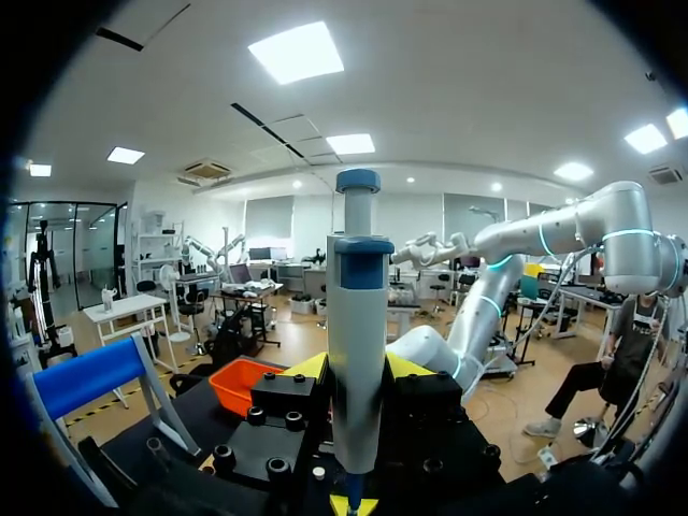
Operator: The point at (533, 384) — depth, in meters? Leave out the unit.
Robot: 1.443
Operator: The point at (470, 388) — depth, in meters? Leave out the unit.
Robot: 0.347
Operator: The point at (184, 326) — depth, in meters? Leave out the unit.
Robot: 2.557
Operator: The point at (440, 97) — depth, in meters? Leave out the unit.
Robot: 1.578
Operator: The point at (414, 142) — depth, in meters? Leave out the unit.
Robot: 2.668
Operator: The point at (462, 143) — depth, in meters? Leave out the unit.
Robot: 2.448
